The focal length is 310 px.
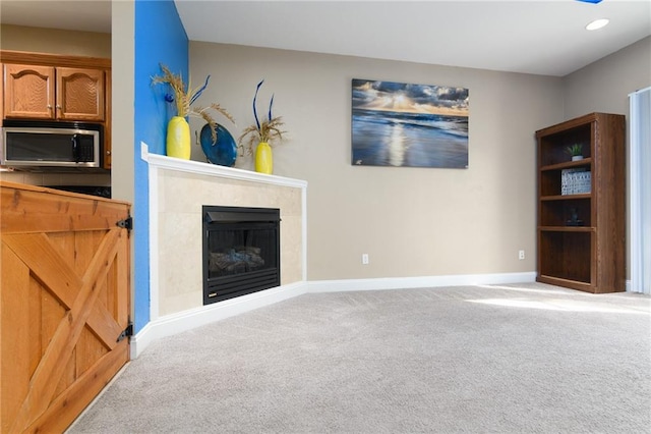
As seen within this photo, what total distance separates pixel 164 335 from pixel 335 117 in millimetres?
2622

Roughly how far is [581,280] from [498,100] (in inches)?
91.9

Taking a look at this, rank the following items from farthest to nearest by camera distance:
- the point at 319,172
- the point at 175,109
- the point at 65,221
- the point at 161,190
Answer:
the point at 319,172
the point at 175,109
the point at 161,190
the point at 65,221

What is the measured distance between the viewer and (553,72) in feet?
12.8

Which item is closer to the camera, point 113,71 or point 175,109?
point 113,71

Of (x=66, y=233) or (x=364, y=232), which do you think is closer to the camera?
(x=66, y=233)

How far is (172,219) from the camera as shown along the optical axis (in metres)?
2.15

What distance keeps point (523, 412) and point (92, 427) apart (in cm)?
163

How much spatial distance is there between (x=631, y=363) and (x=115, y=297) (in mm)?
2696

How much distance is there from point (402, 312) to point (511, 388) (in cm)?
121

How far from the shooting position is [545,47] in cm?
332

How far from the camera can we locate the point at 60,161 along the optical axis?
270 centimetres

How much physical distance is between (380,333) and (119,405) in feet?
4.77

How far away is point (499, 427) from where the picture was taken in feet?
3.68

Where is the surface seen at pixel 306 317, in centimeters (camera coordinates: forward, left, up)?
(246, 15, -79)

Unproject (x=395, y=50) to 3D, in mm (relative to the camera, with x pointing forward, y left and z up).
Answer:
(3369, -755, 1802)

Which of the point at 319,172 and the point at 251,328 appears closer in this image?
the point at 251,328

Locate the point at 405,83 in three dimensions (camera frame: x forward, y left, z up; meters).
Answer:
(3.59, -0.92, 1.54)

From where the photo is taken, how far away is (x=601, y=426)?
1131mm

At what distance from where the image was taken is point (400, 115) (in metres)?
3.56

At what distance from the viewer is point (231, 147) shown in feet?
9.57

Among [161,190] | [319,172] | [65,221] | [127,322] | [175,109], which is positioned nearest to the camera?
[65,221]

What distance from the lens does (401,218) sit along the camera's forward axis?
361 centimetres
